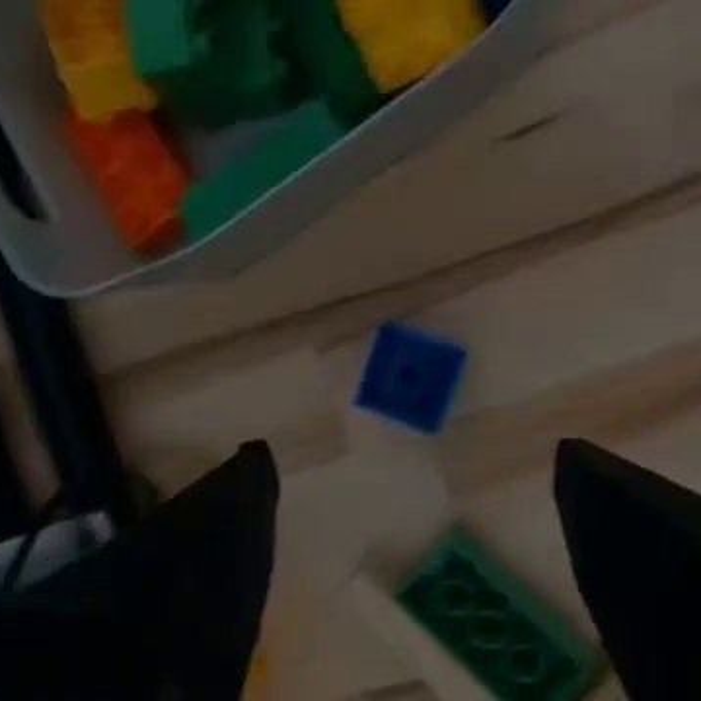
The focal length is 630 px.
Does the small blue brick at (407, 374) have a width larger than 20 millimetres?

yep

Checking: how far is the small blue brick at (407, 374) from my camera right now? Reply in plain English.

The camera is separated from the small blue brick at (407, 374) by 224 millimetres.

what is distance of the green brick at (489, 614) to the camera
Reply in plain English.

From where the picture was taken, the green brick at (489, 614) is about 222 millimetres away.

